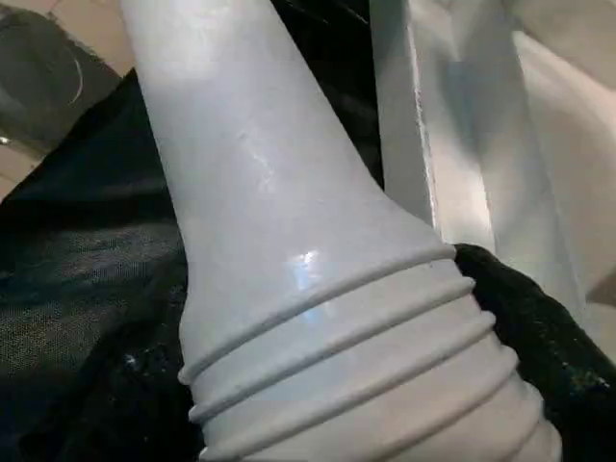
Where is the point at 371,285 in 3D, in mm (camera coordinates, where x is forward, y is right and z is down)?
(59, 10, 8)

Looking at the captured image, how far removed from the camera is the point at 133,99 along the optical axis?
0.506ft

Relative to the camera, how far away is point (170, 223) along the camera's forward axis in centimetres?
13.8

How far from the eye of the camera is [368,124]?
0.18 meters

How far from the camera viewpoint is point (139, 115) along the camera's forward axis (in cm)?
15.2

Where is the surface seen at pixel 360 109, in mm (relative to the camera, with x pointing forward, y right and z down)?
(184, 25, -60)

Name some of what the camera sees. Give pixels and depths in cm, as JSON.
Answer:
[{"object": "leg", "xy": [290, 242], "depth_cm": 6.3}]

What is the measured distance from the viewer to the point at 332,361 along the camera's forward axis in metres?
0.05

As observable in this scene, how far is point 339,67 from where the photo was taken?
191 millimetres

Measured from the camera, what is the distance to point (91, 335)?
0.395 ft

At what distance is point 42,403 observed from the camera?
109 millimetres
